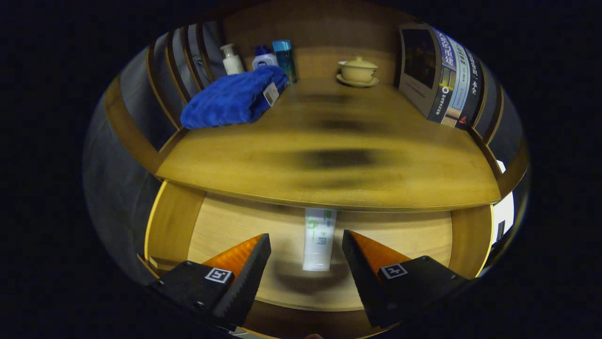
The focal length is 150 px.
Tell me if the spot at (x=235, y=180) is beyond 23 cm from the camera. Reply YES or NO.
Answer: NO
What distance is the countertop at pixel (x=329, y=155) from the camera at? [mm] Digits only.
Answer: 159
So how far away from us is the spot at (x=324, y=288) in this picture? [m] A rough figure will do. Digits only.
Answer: 0.16
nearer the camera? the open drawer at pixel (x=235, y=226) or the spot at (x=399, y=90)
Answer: open drawer at pixel (x=235, y=226)
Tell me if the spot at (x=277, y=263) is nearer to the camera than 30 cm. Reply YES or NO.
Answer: YES
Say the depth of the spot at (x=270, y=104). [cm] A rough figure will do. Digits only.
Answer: 23
